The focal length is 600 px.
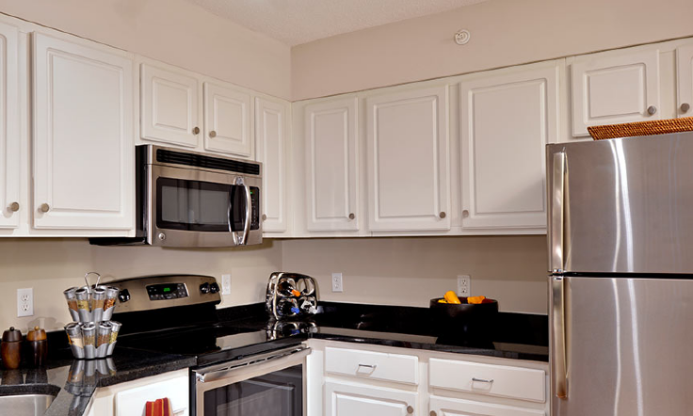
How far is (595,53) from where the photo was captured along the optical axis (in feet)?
8.67

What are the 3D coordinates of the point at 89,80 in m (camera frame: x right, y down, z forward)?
(-0.96, -0.48, 2.21)

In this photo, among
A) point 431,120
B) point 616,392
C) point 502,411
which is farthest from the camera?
point 431,120

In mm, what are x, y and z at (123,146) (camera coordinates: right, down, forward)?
(-883, -245, 2339)

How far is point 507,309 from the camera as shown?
9.87 ft

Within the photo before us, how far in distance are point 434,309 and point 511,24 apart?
134 cm

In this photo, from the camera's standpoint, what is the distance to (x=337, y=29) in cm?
318

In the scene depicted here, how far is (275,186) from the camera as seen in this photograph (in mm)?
3184

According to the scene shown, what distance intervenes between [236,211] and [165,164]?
49 cm

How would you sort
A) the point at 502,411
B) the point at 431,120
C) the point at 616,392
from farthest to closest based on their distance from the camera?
the point at 431,120
the point at 502,411
the point at 616,392

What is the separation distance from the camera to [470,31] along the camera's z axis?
2909 millimetres

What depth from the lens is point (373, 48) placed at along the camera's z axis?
316 cm

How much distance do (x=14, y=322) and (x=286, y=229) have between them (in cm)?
145

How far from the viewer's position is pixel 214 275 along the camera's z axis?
3137mm

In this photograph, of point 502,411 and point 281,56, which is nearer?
point 502,411

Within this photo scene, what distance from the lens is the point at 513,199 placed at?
2715mm

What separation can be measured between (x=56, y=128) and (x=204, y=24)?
1.02m

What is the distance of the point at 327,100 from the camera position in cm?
327

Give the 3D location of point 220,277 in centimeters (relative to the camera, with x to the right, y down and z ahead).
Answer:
(-67, 37, 317)

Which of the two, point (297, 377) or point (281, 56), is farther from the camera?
point (281, 56)

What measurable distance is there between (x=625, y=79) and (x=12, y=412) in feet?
8.37

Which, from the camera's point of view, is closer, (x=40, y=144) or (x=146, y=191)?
(x=40, y=144)

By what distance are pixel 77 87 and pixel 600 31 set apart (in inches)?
82.8
